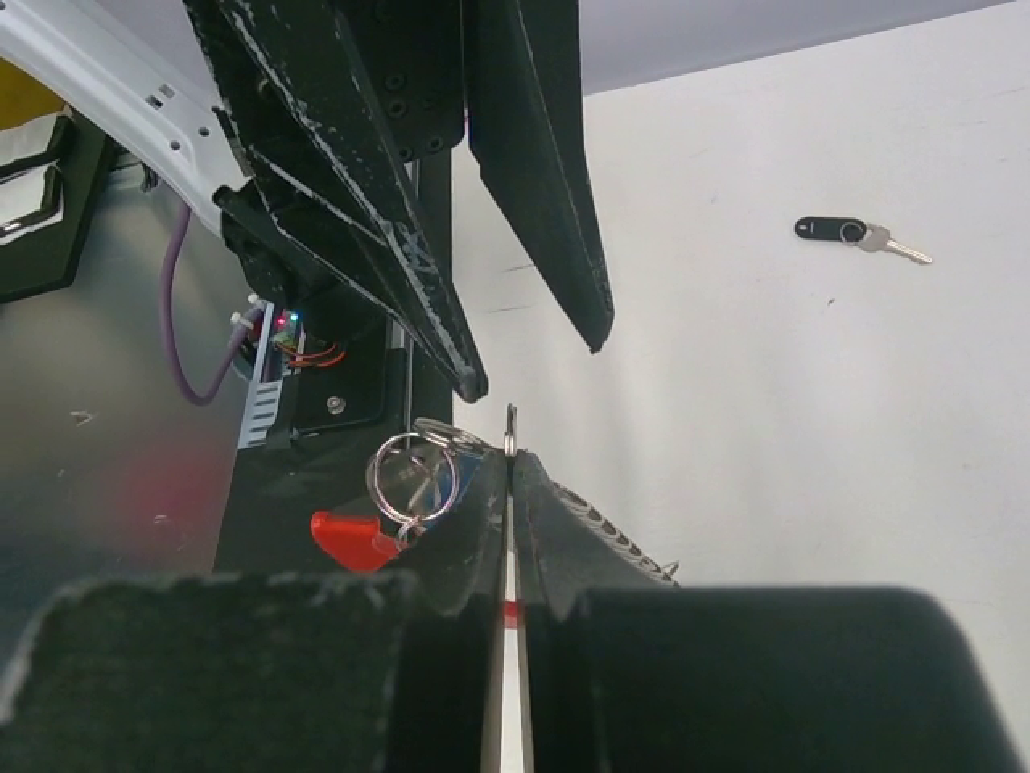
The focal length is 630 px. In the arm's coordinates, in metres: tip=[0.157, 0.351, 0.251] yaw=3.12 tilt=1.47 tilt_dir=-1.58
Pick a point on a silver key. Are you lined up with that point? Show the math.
Silver key: at (877, 240)
Spot straight below the gripper: (597, 659)
Error right in the image ~ 0.221 m
Error up in the image ~ 0.270 m
Image right, in the arm's axes = (cos(yaw), sin(yaw)) = (cos(3.12), sin(3.12)) = (-1.000, 0.022)
Image up, in the arm's axes = (-sin(yaw), cos(yaw)) = (-0.022, -1.000)
Move = error right * image right + error up * image up = 0.221 * (-1.000, 0.022) + 0.270 * (-0.022, -1.000) = (-0.227, -0.265) m
Goal = tip + move = (0.157, 0.351) + (-0.227, -0.265) = (-0.070, 0.086) m
Distance to move = sqrt((-0.227)**2 + (-0.265)**2) = 0.349 m
Lined up (within 0.02 m)? 0.349 >= 0.02, so no
